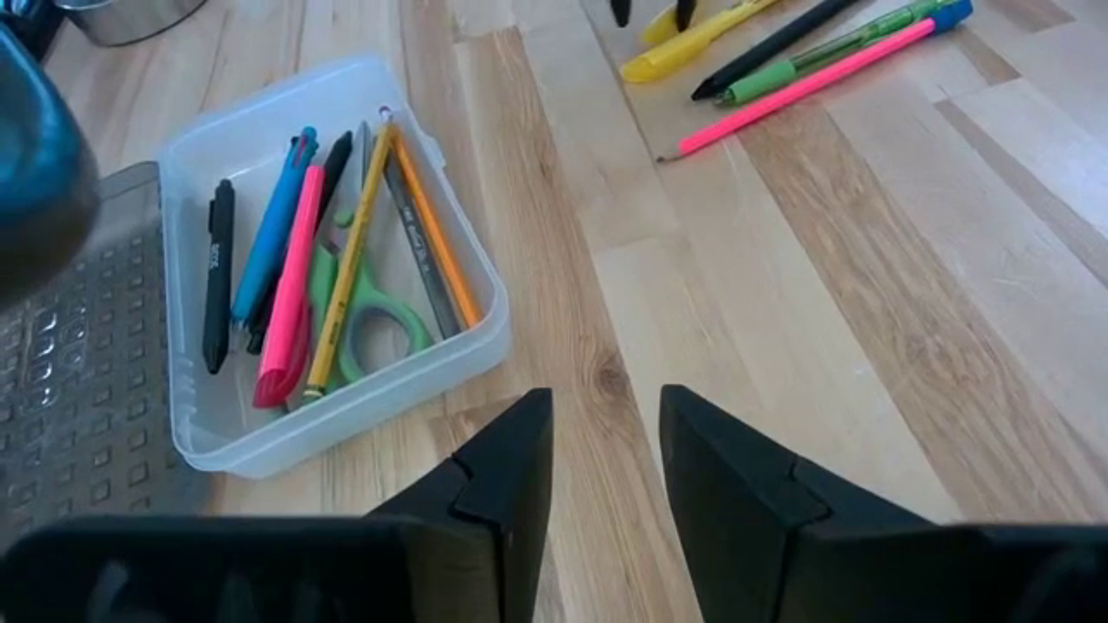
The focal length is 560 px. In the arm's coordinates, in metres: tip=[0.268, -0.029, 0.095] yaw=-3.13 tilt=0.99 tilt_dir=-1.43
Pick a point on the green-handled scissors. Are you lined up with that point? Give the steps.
Green-handled scissors: pixel (357, 326)
Spot straight below the gripper: (645, 544)
Offset right in the image ≈ -0.116 m
Offset up in the image ≈ 0.092 m
Image right, in the arm's axes = (cos(yaw), sin(yaw)) = (cos(-3.13), sin(-3.13)) = (-1.000, -0.012)
Image up, in the arm's axes = (-sin(yaw), cos(yaw)) = (0.012, -1.000)
Move = offset right × image right + offset up × image up = -0.116 × (-1.000, -0.012) + 0.092 × (0.012, -1.000) = (0.117, -0.091) m
Target = tip + move = (0.268, -0.029) + (0.117, -0.091) = (0.385, -0.120) m
Length of the move = √(0.117² + (-0.091)²) = 0.148 m
Lined up (within 0.02 m)? 0.148 ≥ 0.02, so no
